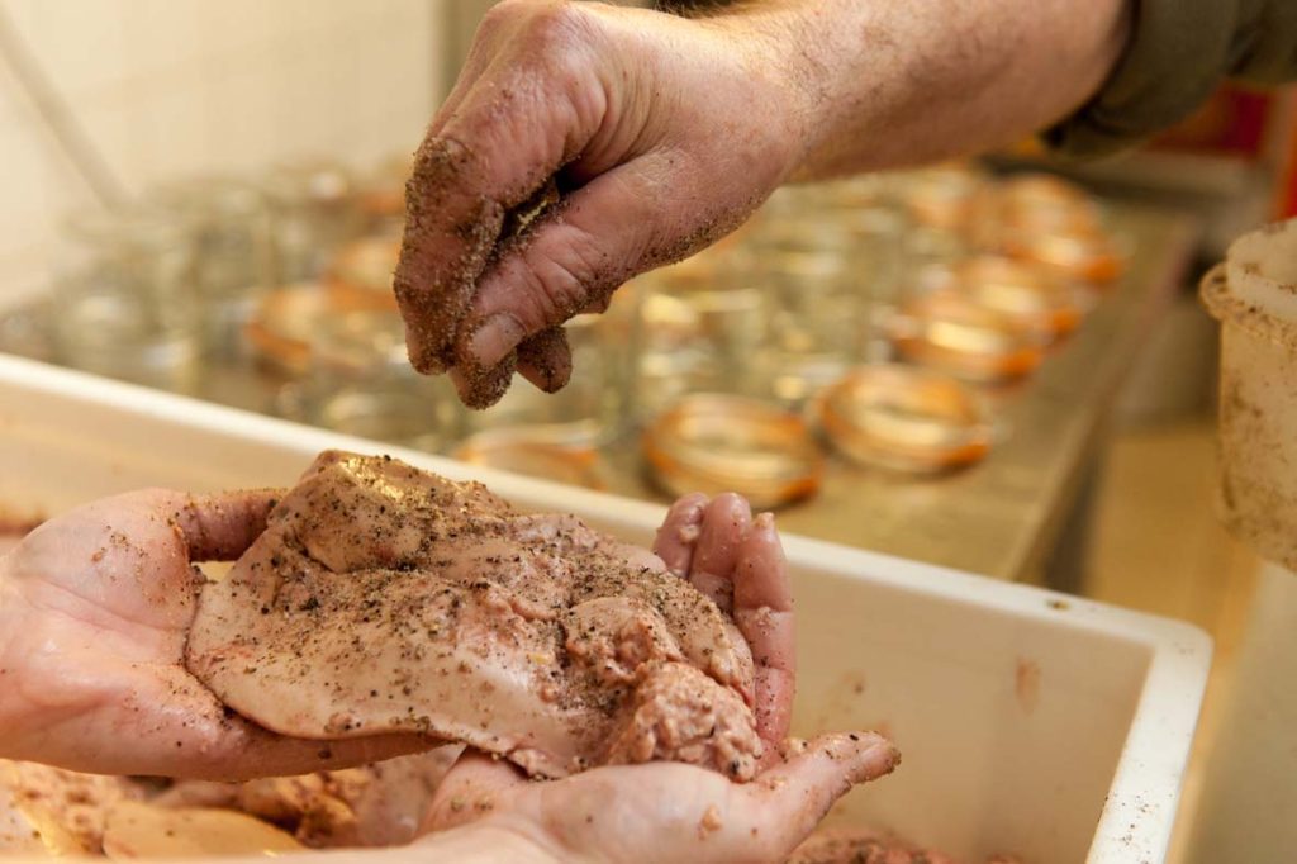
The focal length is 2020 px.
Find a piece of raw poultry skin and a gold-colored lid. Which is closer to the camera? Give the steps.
Piece of raw poultry skin: at (471, 631), depth: about 74.0 cm
Gold-colored lid: at (733, 449), depth: about 110.1 cm
Compare the depths: 74.0 < 110.1
Answer: piece of raw poultry skin
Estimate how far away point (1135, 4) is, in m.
0.96
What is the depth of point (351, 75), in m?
1.48
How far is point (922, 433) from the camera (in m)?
1.12
